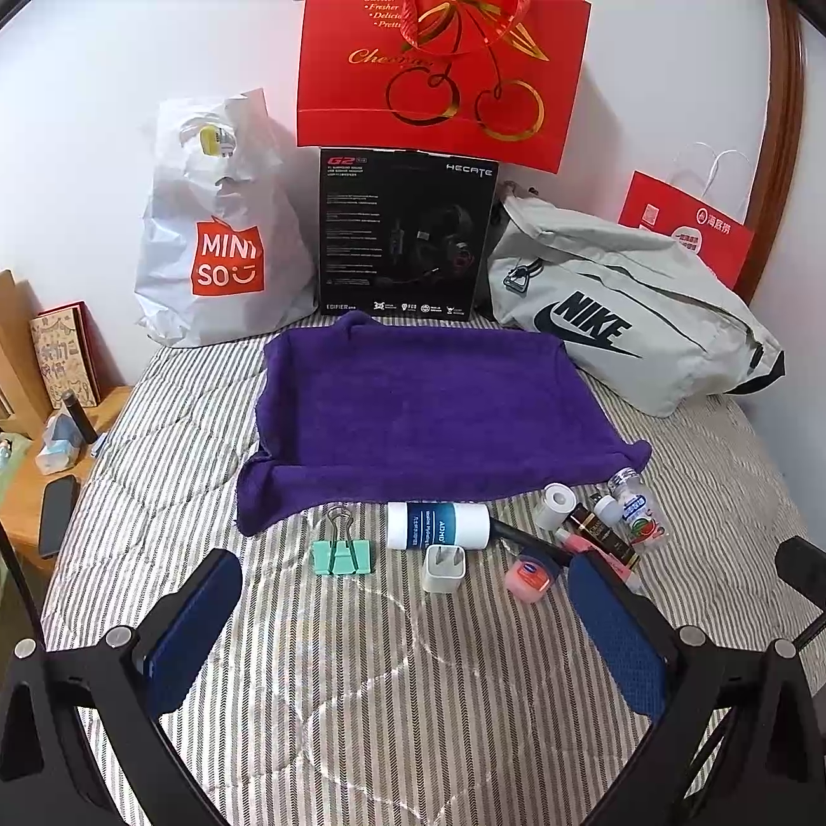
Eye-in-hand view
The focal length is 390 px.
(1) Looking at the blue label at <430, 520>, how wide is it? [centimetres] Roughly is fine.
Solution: approximately 3 centimetres
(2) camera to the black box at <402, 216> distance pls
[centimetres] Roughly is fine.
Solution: approximately 41 centimetres
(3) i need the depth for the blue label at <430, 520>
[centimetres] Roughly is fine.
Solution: approximately 27 centimetres
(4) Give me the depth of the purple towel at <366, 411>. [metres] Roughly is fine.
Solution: approximately 0.39 metres
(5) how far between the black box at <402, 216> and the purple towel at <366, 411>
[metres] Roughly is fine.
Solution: approximately 0.24 metres
